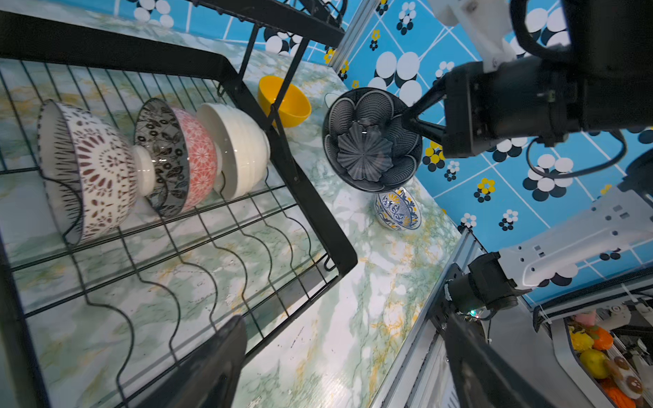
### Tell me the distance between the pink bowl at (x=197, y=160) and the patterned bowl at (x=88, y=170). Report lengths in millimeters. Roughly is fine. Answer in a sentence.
It comes to 76 millimeters.

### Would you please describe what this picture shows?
A robot arm holds a dark bowl above a marbled countertop, near a black wire dish rack with several bowls and a patterned blue wall.

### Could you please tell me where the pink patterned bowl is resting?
The pink patterned bowl is resting on the black wire rack, between two other bowls.

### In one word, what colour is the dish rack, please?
Black

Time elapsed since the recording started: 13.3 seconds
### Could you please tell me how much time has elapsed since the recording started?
13.3 seconds have elapsed since the recording started.

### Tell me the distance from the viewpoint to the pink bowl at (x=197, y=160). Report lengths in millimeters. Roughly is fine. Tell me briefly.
Depth: 242 millimeters.

